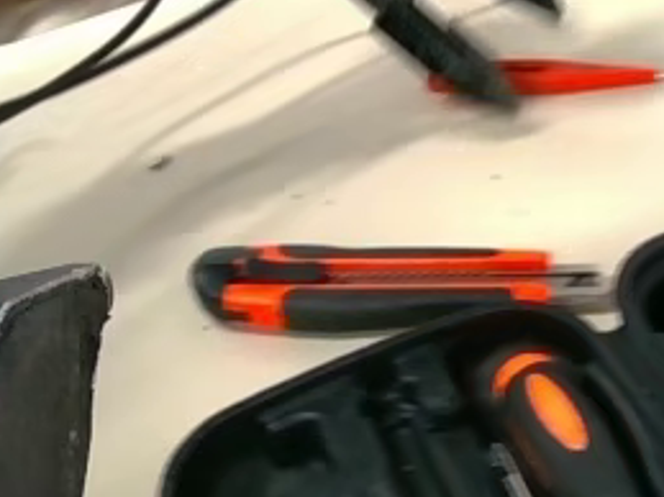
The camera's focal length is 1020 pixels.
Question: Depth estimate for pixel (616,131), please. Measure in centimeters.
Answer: 42cm

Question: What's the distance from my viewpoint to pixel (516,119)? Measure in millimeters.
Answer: 440mm

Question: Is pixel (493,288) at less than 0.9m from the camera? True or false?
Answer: true

